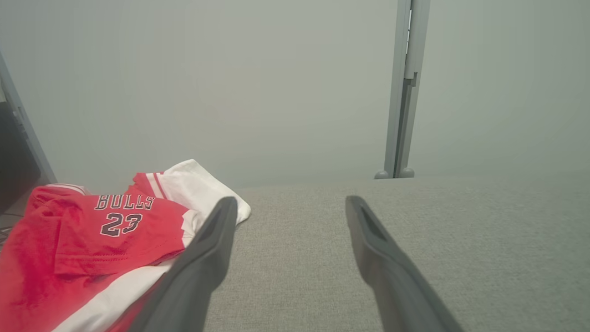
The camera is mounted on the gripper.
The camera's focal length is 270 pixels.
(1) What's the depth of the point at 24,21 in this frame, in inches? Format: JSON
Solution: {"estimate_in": 23.5}
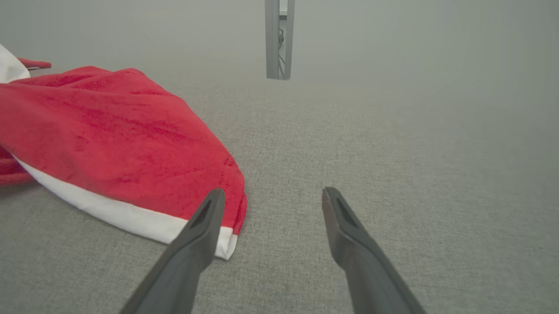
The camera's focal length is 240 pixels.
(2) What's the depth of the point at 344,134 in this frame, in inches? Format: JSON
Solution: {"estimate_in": 10.8}
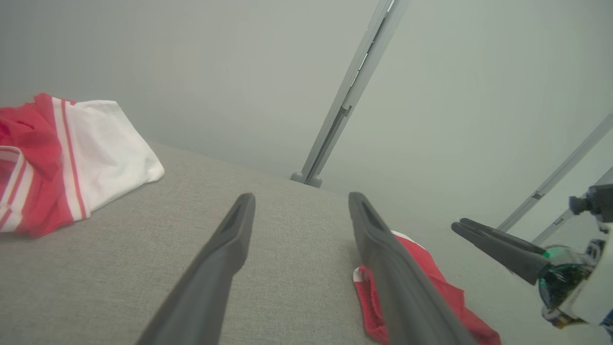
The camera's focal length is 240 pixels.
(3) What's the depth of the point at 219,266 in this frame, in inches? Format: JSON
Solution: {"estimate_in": 3.0}
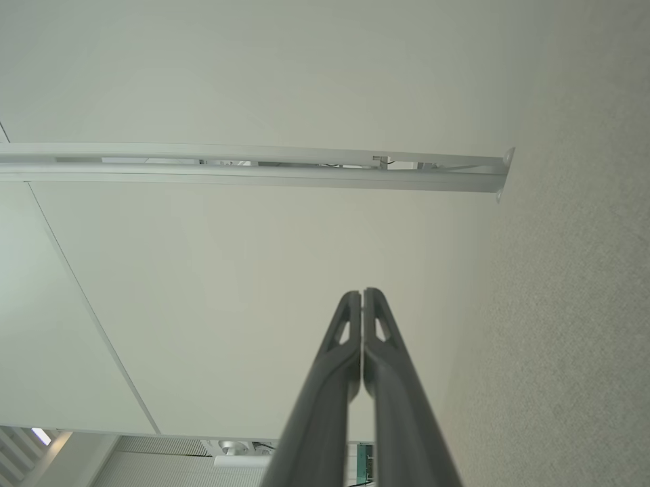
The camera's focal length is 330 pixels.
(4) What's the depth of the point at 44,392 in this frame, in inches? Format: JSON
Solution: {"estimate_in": 43.6}
